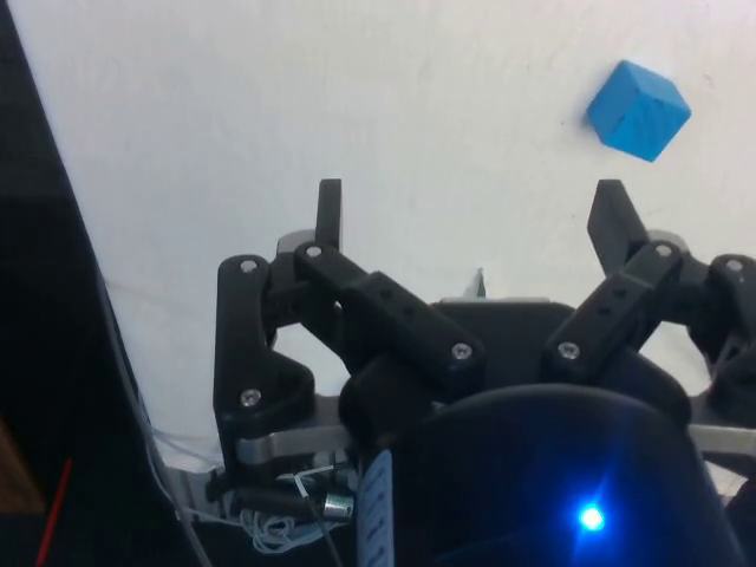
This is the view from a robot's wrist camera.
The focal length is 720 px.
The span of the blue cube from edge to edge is 6.7 cm.
